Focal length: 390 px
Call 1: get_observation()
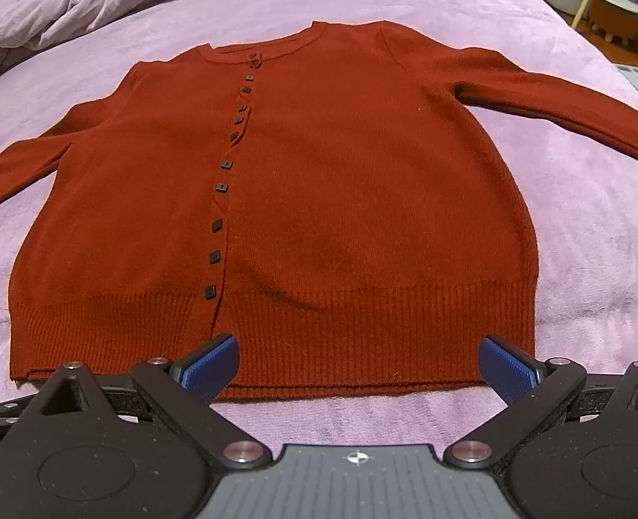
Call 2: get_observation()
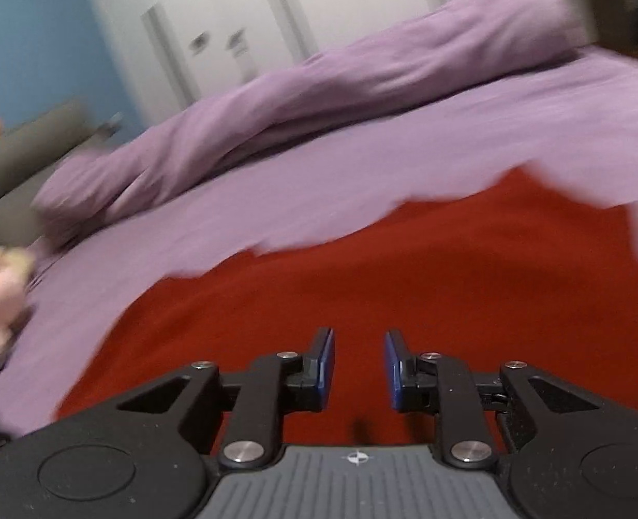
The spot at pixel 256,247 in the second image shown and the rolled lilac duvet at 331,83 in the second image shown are 44.9 cm apart.
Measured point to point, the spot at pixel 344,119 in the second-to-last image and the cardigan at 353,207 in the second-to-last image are 12.5 cm apart.
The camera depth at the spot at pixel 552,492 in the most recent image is 4.1 cm.
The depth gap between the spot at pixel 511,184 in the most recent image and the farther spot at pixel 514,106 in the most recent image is 20.1 cm.
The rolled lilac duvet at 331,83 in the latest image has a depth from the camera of 72.5 cm.
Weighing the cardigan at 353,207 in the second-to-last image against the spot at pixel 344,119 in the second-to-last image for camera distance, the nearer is the cardigan at 353,207 in the second-to-last image.
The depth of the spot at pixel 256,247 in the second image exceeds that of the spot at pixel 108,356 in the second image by 8.0 cm.
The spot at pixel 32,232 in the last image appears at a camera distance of 126.4 cm.
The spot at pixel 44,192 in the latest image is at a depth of 100.7 cm.
